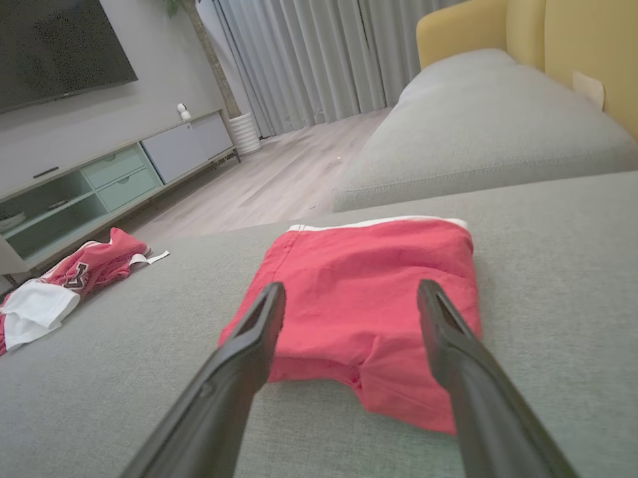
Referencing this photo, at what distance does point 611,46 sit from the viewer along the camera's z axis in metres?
0.63

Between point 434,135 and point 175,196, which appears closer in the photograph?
point 434,135

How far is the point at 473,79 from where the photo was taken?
3.790 feet

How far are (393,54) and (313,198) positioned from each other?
249.5 cm

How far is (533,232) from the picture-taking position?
26.9 centimetres

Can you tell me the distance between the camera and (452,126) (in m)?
0.70

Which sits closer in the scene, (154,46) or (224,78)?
(154,46)

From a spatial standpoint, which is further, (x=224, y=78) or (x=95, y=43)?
(x=224, y=78)

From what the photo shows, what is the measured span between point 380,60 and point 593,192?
3697mm

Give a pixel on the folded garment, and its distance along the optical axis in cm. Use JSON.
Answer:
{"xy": [380, 265], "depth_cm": 22.5}

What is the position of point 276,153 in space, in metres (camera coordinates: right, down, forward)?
(-0.390, -0.798, 3.192)

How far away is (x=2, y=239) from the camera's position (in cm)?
165.3

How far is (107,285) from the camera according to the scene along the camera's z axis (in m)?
0.50

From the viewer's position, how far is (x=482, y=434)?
2.23 inches

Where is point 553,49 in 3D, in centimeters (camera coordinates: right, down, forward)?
(80.8, -65.8, 108.6)

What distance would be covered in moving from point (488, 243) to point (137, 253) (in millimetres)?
517

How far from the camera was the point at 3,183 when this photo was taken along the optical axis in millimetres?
2005

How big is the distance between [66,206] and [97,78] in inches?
43.16
